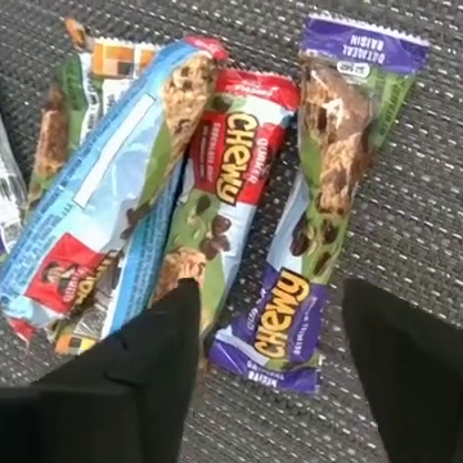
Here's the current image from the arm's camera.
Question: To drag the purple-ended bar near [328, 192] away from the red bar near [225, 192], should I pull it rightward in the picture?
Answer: yes

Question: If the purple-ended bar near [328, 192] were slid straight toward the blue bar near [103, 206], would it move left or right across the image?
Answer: left

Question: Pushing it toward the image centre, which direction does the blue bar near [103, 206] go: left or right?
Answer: right

